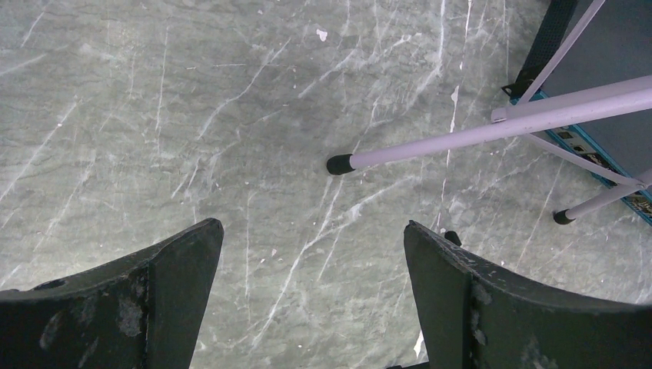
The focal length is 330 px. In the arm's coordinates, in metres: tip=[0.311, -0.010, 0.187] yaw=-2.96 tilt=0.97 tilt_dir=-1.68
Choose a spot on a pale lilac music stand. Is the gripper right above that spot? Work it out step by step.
Pale lilac music stand: pixel (617, 99)
Going straight down, the gripper lands at: (248, 208)
Offset right in the image ≈ 0.200 m
Offset up in the image ≈ 0.076 m
Image right, in the arm's axes = (cos(yaw), sin(yaw)) = (cos(-2.96), sin(-2.96)) = (-0.984, -0.181)
Image up, in the arm's axes = (-sin(yaw), cos(yaw)) = (0.181, -0.984)
Move = offset right × image right + offset up × image up = 0.200 × (-0.984, -0.181) + 0.076 × (0.181, -0.984) = (-0.183, -0.111) m
New position = tip + move = (0.311, -0.010) + (-0.183, -0.111) = (0.128, -0.121) m
Length of the move = √((-0.183)² + (-0.111)²) = 0.214 m
Lined up (within 0.02 m)? 0.214 ≥ 0.02, so no
